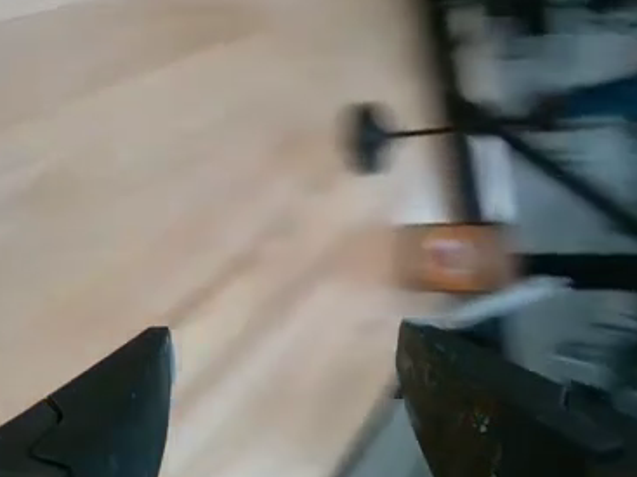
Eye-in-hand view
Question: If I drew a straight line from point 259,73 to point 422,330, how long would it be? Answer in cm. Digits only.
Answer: 34.9

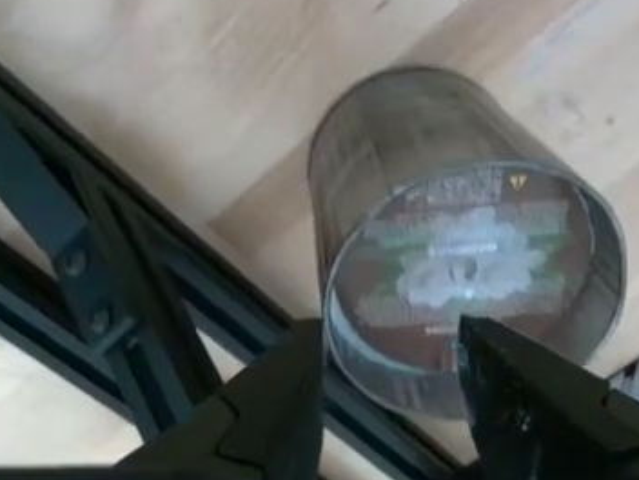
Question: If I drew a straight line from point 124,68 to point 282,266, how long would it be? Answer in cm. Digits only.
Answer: 9.7

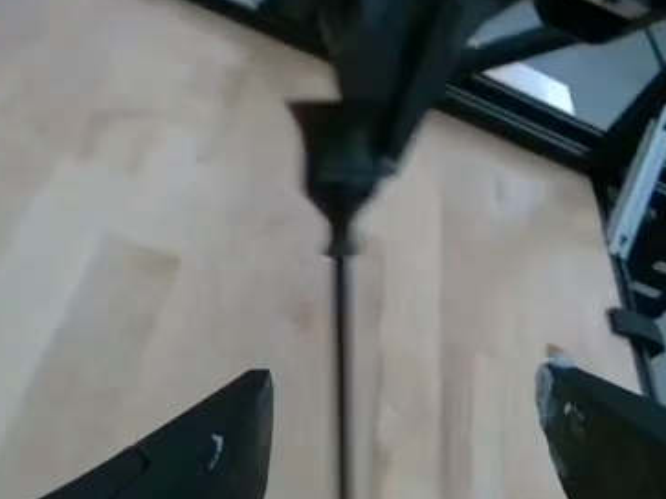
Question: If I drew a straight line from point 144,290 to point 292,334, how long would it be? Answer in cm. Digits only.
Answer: 9.5

